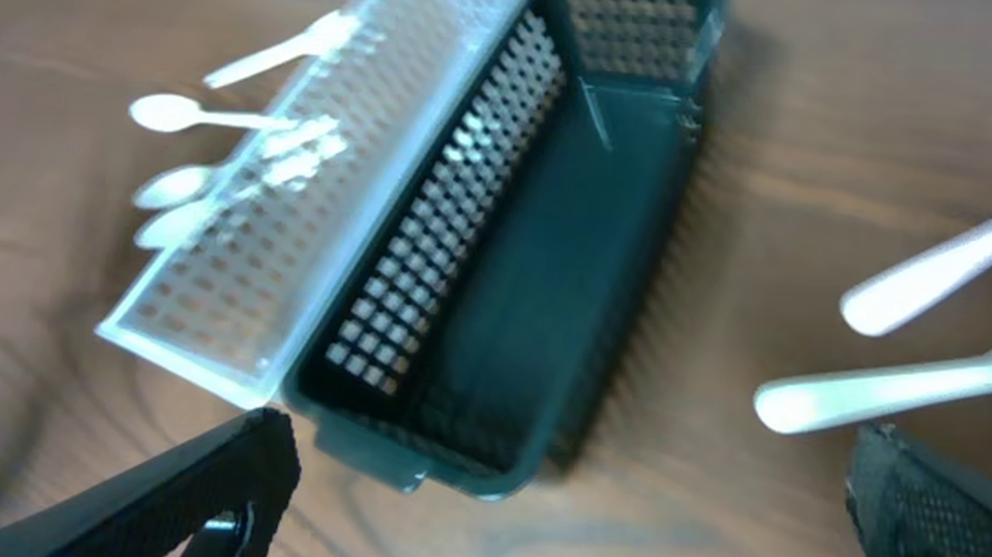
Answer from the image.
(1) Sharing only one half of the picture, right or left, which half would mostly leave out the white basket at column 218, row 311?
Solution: Right
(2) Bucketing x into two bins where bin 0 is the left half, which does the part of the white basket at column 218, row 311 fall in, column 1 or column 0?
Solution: Column 0
